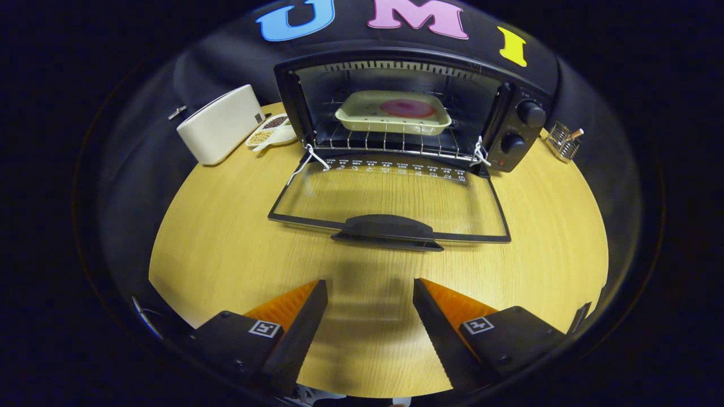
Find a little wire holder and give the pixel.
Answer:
(562, 141)

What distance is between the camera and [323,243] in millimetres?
213

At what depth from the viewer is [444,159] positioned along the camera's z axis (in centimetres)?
22.6

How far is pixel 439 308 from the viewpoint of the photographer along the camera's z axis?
93 mm

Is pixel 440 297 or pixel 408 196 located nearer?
pixel 440 297

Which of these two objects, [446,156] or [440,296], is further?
[446,156]

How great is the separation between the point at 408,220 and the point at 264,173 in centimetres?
26.5

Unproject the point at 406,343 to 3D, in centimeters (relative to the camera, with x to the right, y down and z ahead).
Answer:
(4.1, 15.8, 14.1)

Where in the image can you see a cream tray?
(362,118)

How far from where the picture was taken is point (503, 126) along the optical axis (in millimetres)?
160

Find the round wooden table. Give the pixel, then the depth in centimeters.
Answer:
(215, 243), 21.9 centimeters

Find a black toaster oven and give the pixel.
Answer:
(517,133)

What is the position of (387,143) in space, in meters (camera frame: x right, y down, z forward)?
(0.027, -0.104, 0.232)

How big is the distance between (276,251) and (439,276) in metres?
0.197

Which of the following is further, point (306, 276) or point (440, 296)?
point (306, 276)

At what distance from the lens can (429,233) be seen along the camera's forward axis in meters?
0.169

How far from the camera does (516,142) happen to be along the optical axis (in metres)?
0.165

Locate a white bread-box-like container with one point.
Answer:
[220, 125]

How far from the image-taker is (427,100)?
0.238 m

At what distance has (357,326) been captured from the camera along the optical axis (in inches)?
6.19

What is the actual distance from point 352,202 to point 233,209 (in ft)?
0.672

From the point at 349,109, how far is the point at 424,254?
243 mm
